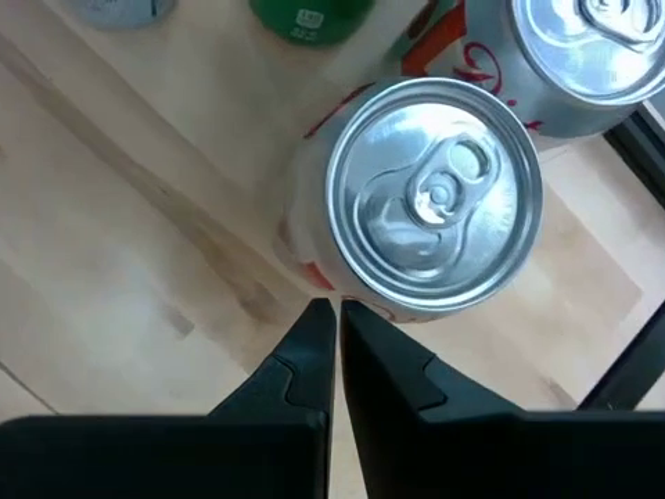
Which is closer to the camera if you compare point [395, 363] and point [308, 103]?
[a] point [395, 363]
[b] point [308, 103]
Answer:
a
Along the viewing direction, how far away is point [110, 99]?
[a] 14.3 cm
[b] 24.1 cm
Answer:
b
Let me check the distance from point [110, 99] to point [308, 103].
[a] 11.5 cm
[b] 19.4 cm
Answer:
a
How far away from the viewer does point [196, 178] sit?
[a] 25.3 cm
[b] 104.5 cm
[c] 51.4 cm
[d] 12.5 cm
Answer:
a
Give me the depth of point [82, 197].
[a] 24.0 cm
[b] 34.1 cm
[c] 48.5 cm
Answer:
a
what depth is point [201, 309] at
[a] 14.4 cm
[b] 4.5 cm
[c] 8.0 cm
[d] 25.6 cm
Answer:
d
